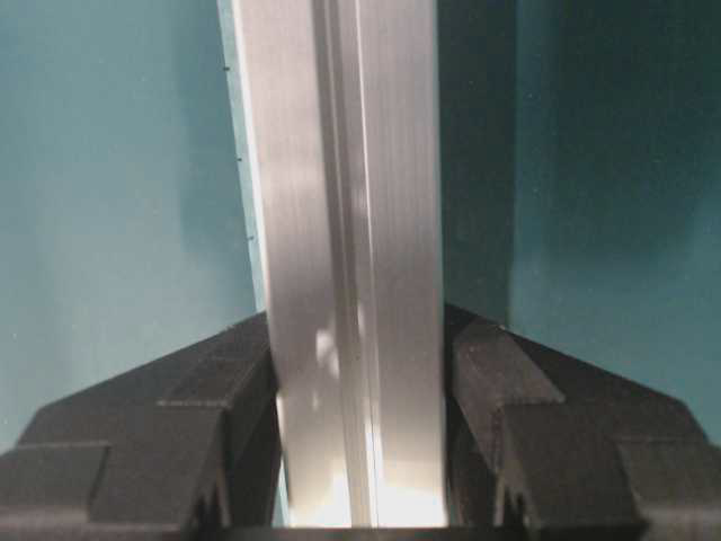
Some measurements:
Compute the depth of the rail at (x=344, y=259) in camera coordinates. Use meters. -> The camera is 0.115 m from the rail at (x=344, y=259).
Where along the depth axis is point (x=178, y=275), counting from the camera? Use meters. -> It's about 0.183 m away.
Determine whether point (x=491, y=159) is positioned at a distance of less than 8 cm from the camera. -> no
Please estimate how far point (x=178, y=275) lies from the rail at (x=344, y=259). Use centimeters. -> I get 8.0 cm.
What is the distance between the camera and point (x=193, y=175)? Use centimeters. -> About 17.4 cm from the camera.
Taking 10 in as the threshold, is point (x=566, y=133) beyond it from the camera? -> no
